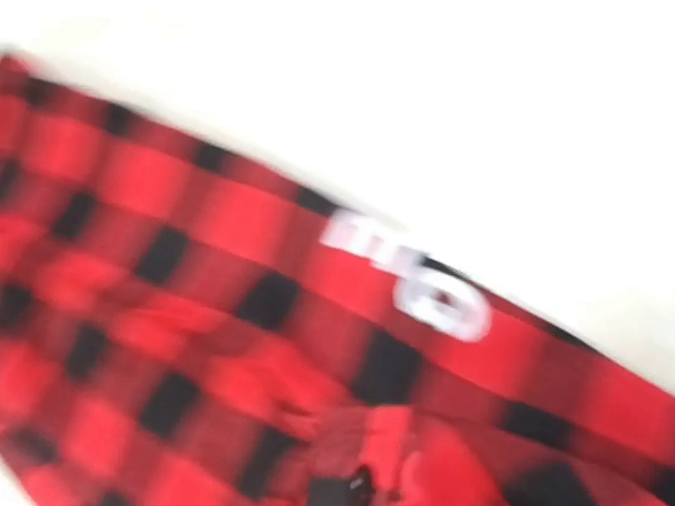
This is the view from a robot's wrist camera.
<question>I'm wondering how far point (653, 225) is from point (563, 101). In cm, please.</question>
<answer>8.9 centimetres</answer>
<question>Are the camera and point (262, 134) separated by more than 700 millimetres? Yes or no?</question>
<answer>no</answer>
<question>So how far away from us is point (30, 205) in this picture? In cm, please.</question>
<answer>41.7 centimetres</answer>
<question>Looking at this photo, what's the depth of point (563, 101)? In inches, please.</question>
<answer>13.6 inches</answer>
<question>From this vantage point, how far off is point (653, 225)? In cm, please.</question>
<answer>30.9 centimetres</answer>
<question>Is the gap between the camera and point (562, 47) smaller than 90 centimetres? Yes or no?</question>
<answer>yes</answer>
